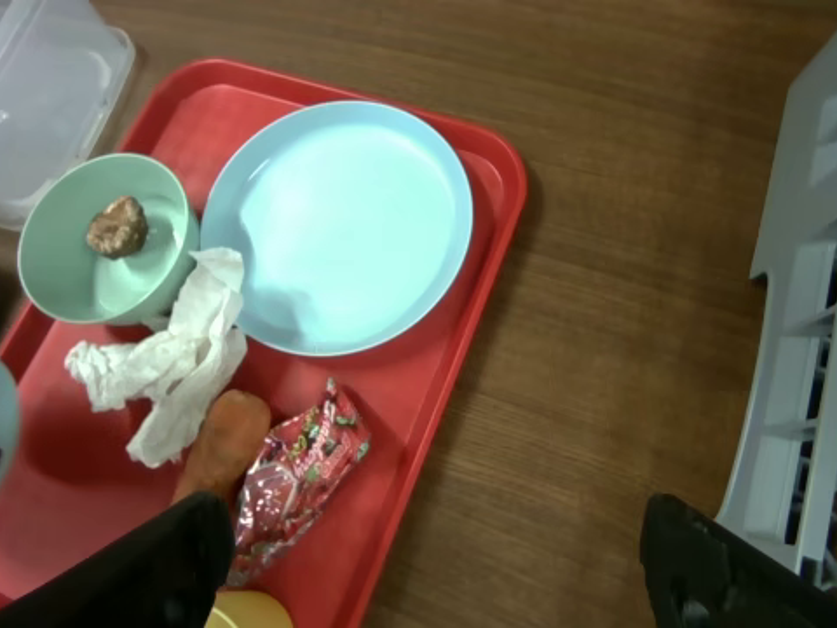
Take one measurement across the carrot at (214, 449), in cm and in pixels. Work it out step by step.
True span: about 3.3 cm
Endpoints: (196, 440), (247, 465)
Span in the image = sqrt((247 - 196)^2 + (465 - 440)^2) = 57 px
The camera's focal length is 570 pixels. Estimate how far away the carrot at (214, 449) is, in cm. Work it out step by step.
Distance from the camera = focal length * true span / span in the image = 570 * 3.3 / 57 = 33.0 cm
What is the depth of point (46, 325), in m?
0.399
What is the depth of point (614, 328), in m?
0.355
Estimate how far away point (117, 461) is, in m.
0.364
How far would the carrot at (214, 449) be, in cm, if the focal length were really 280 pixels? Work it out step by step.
Distance from the camera = focal length * true span / span in the image = 280 * 3.3 / 57 = 16.2 cm
